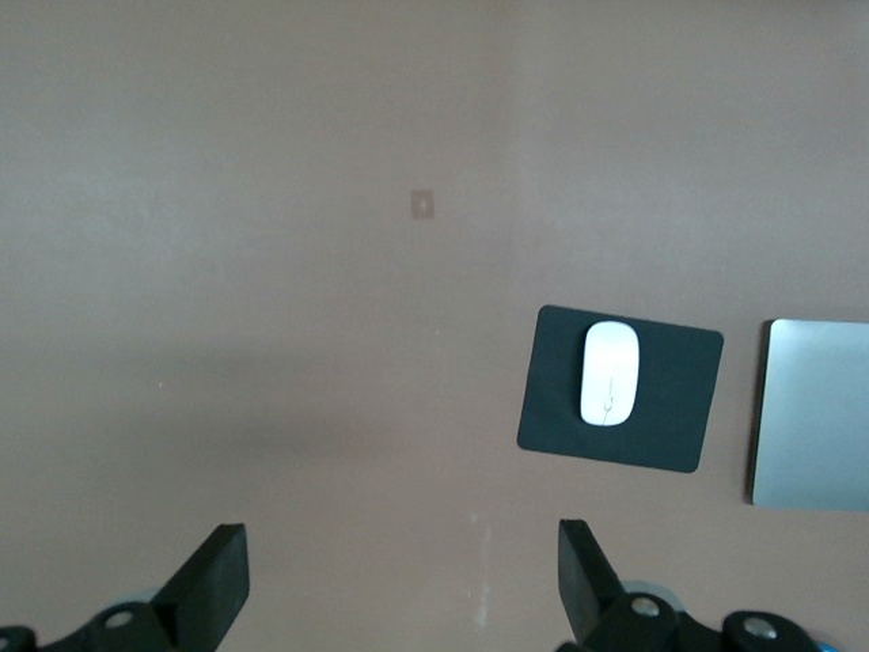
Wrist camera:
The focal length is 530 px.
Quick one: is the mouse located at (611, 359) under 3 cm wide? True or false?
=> False
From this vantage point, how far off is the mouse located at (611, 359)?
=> 0.557 m
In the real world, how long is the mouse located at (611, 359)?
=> 0.112 m
